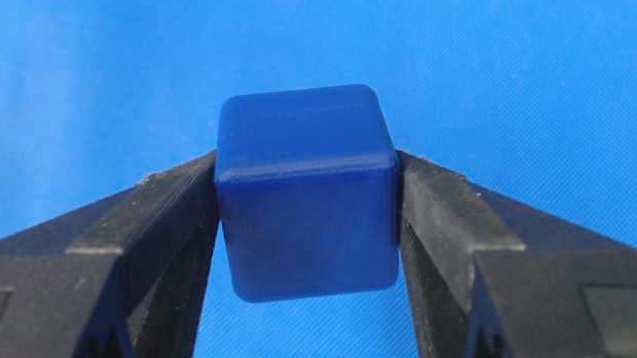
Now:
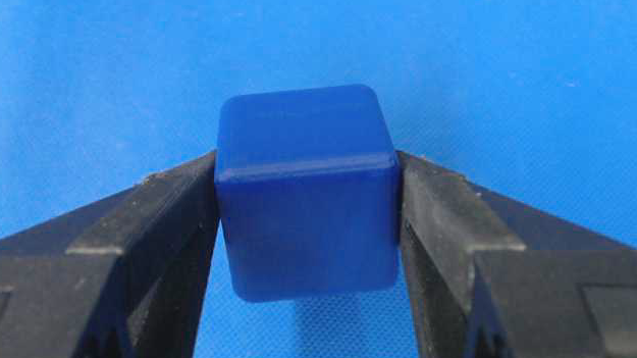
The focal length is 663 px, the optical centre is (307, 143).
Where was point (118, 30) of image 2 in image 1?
[178, 44]
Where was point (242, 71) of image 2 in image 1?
[282, 78]
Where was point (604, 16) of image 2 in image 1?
[590, 29]
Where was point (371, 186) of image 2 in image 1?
moved
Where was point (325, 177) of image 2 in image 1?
moved
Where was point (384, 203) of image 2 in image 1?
moved
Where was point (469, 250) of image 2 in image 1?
on the gripper
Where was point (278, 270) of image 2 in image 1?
moved
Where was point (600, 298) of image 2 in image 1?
on the gripper
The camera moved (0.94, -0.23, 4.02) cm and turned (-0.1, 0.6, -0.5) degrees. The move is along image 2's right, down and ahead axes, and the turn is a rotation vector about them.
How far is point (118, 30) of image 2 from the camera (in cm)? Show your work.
In image 1: (178, 44)
Lens distortion: small
Corrected for the turn = (178, 44) rotated by (0.1, -0.6, 0.5) degrees = (172, 41)
Disparity in x = 172 - 118 = 54 px
Pixels from centre = 172 - 307 = -135 px
Depth = (focal length * move right - pixels from centre * move ahead) / disparity = (663 * 0.94 - (-135) * 4.02) / 54 = (623.22 - (-542.7)) / 54 = 1165.92 / 54 = 21.6 cm
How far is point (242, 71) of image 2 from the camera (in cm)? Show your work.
In image 1: (282, 78)
Lens distortion: small
Corrected for the turn = (282, 78) rotated by (0.1, -0.6, 0.5) degrees = (276, 77)
Disparity in x = 276 - 242 = 34 px
Pixels from centre = 276 - 307 = -31 px
Depth = (focal length * move right - pixels from centre * move ahead) / disparity = (663 * 0.94 - (-31) * 4.02) / 34 = (623.22 - (-124.62)) / 34 = 747.84 / 34 = 22.0 cm
